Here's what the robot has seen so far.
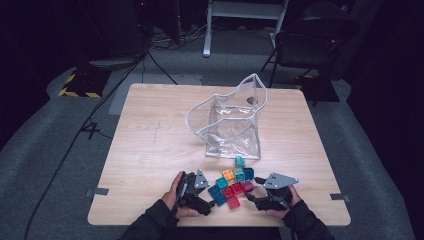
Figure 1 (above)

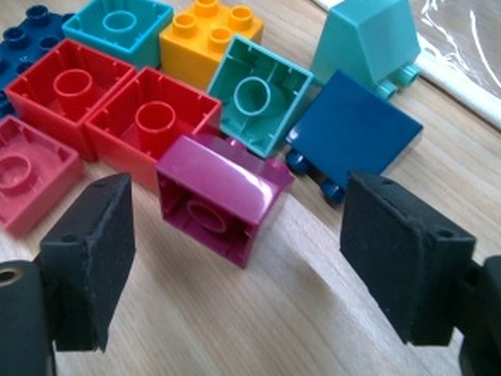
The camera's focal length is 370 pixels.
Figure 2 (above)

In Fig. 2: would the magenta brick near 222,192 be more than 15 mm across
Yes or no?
Yes.
